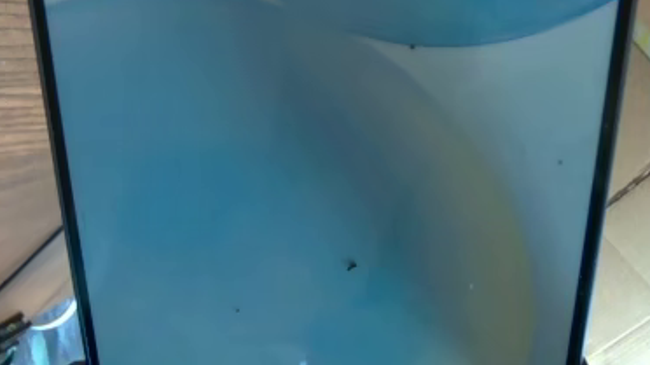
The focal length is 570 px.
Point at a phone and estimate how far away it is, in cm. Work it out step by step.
Position in the image: (334, 42)
Edge pixels: (60, 190), (605, 190)
Size in the image = 605 - 60 = 545 px
Actual size ≈ 7.2 cm
Depth = focal length * actual size / size in the image = 570 * 7.2 / 545 = 7.5 cm
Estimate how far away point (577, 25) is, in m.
0.07
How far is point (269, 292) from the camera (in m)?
0.08
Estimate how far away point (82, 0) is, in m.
0.07
